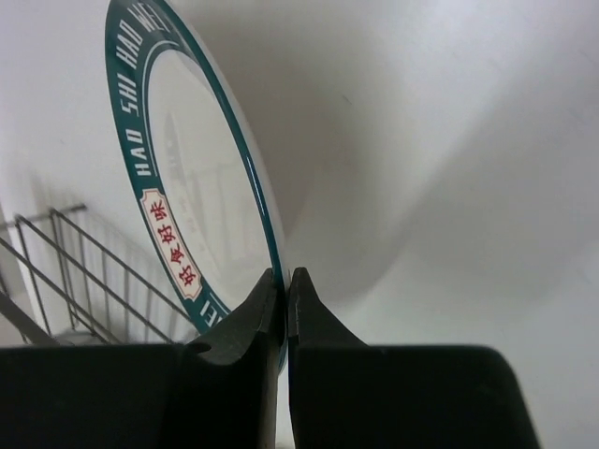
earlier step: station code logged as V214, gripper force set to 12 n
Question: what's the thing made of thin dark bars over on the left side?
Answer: it looks like a wire rack.

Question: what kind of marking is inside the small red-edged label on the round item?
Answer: it has red chinese characters on a pale background.

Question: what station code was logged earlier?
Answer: the station code was V214.

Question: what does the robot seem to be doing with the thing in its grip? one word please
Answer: holding

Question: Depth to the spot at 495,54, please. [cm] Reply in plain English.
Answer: The camera sees the spot at 495,54 at a depth of 14.0 centimeters.

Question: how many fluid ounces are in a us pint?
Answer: 16 fluid ounces

